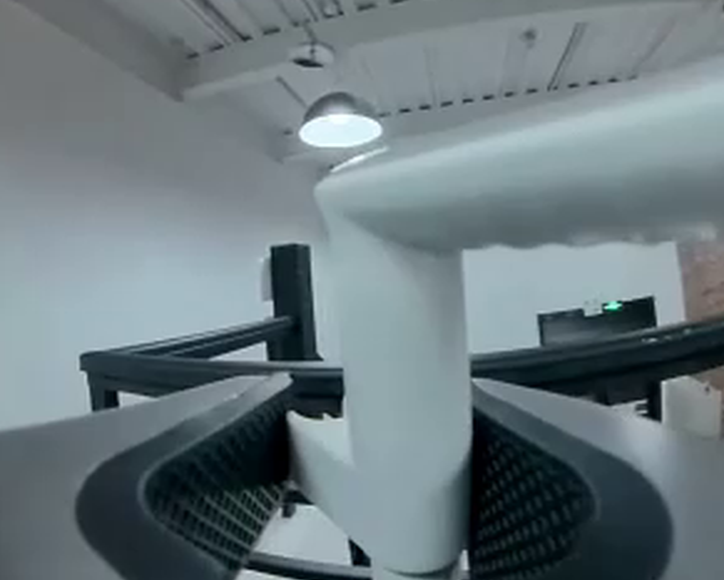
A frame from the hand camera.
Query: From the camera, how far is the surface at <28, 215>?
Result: about 1.62 m
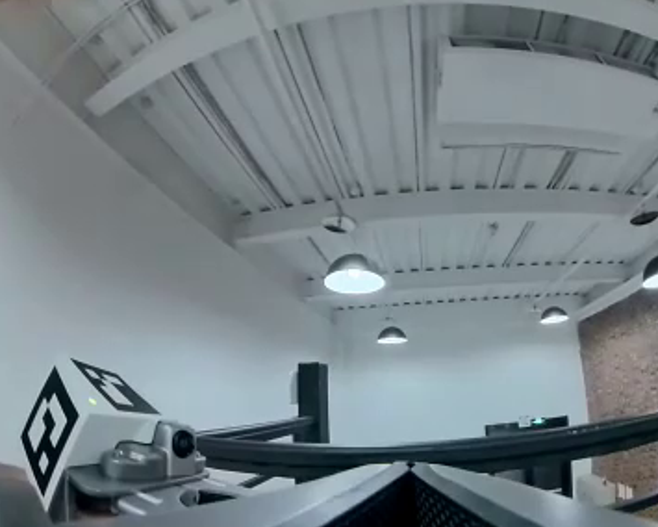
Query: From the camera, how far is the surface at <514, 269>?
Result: about 3.78 m
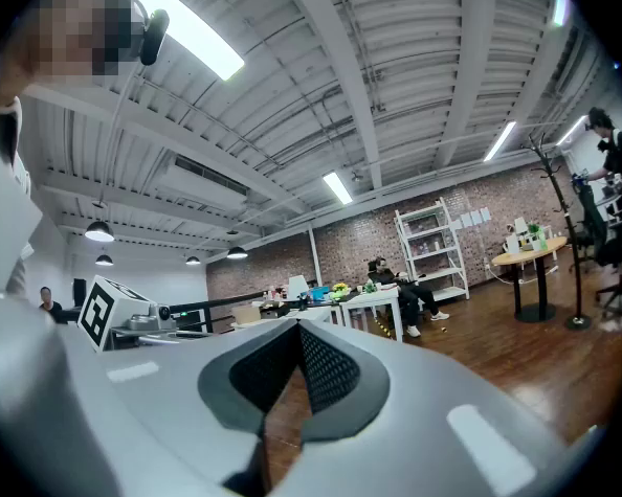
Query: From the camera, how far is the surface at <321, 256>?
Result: about 4.24 m
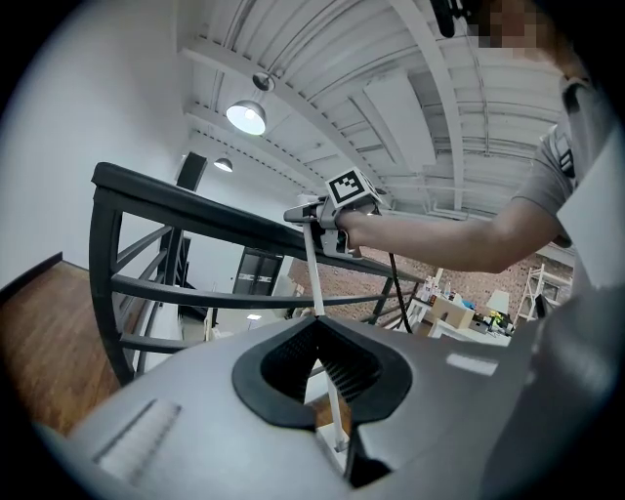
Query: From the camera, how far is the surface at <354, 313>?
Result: about 4.18 m
